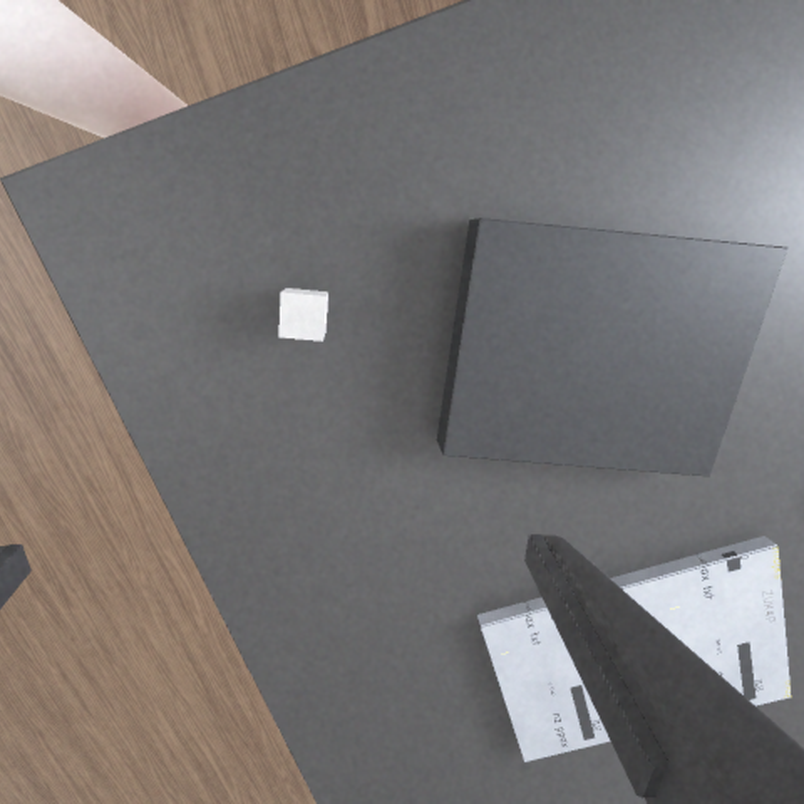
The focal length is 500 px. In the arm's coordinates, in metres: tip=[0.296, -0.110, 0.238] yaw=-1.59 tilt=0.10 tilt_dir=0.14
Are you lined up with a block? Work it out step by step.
Block: at (304, 314)
Going straight down, the gripper lands at: (330, 338)
Error right in the image ≈ -0.012 m
Error up in the image ≈ 0.018 m
Image right, in the arm's axes = (cos(yaw), sin(yaw)) = (cos(-1.59), sin(-1.59)) = (-0.019, -1.000)
Image up, in the arm's axes = (-sin(yaw), cos(yaw)) = (1.000, -0.019)
Move = error right × image right + error up × image up = -0.012 × (-0.019, -1.000) + 0.018 × (1.000, -0.019) = (0.018, 0.012) m
Target = tip + move = (0.296, -0.110) + (0.018, 0.012) = (0.314, -0.098) m
Distance to move = √(0.018² + 0.012²) = 0.022 m
Lined up (within 0.02 m)? 0.022 ≥ 0.02, so no
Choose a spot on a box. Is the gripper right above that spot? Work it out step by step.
Box: at (600, 345)
Going straight down, the gripper lands at: (330, 338)
Error right in the image ≈ 0.148 m
Error up in the image ≈ 0.000 m
Image right, in the arm's axes = (cos(yaw), sin(yaw)) = (cos(-1.59), sin(-1.59)) = (-0.019, -1.000)
Image up, in the arm's axes = (-sin(yaw), cos(yaw)) = (1.000, -0.019)
Move = error right × image right + error up × image up = 0.148 × (-0.019, -1.000) + 0.000 × (1.000, -0.019) = (-0.003, -0.148) m
Target = tip + move = (0.296, -0.110) + (-0.003, -0.148) = (0.293, -0.258) m
Distance to move = √((-0.003)² + (-0.148)²) = 0.148 m
Lined up (within 0.02 m)? 0.148 ≥ 0.02, so no
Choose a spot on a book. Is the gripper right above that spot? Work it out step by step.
Book: at (689, 600)
Going straight down, the gripper lands at: (330, 338)
Error right in the image ≈ 0.242 m
Error up in the image ≈ -0.181 m
Image right, in the arm's axes = (cos(yaw), sin(yaw)) = (cos(-1.59), sin(-1.59)) = (-0.019, -1.000)
Image up, in the arm's axes = (-sin(yaw), cos(yaw)) = (1.000, -0.019)
Move = error right × image right + error up × image up = 0.242 × (-0.019, -1.000) + (-0.181) × (1.000, -0.019) = (-0.186, -0.239) m
Target = tip + move = (0.296, -0.110) + (-0.186, -0.239) = (0.110, -0.349) m
Distance to move = √((-0.186)² + (-0.239)²) = 0.303 m
Lined up (within 0.02 m)? 0.303 ≥ 0.02, so no
